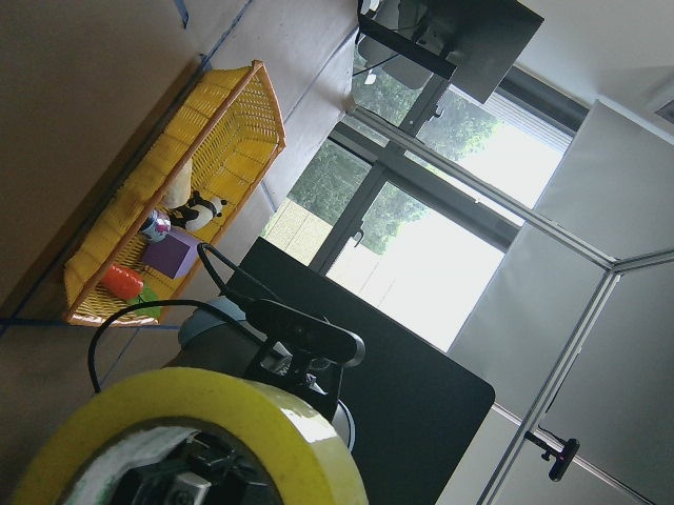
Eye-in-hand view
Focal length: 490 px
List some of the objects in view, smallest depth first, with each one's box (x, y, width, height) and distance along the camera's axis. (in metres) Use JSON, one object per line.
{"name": "metal can", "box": [140, 209, 31, 34], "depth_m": 0.666}
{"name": "purple box", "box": [141, 228, 60, 51], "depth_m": 0.760}
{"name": "panda plush toy", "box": [170, 190, 57, 41], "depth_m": 0.783}
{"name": "yellow wicker basket", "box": [64, 61, 221, 265], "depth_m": 0.800}
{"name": "black monitor", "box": [359, 0, 184, 103], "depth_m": 1.195}

